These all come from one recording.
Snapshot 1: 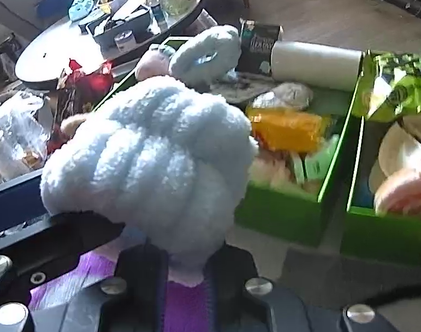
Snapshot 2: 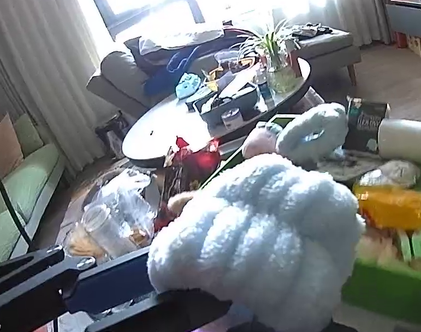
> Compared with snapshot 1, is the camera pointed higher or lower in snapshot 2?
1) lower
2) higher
2)
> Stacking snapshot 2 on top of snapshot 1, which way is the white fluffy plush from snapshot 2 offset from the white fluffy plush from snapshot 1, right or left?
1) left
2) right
2)
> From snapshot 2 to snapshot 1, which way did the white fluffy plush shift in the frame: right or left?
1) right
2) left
2)
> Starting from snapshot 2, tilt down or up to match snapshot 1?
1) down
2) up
1)
